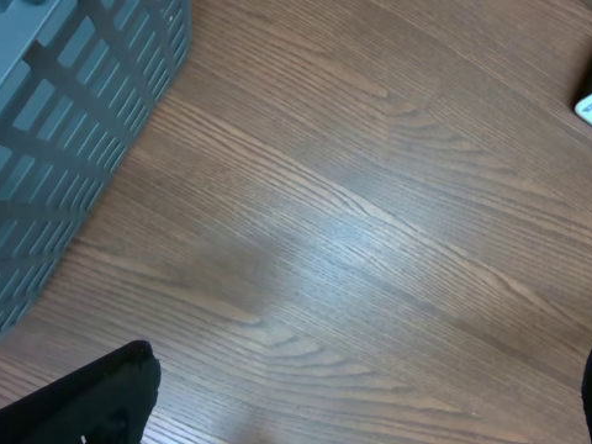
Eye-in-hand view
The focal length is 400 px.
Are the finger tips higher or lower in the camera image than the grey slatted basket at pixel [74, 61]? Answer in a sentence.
In the camera image, the finger tips appear lower than the grey slatted basket at pixel [74, 61].
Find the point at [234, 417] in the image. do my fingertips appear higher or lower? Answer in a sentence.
In the image, the fingertips appear higher than the point at [234, 417].
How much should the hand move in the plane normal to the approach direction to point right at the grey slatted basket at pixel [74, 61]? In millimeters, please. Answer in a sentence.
To center the grey slatted basket at pixel [74, 61] on the tool axis, the gripper moves 136 mm left and 58 mm up.
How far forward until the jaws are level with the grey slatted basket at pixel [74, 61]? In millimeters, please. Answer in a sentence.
In the gripper's forward direction, the gap from the tips to the grey slatted basket at pixel [74, 61] measures 139 mm.
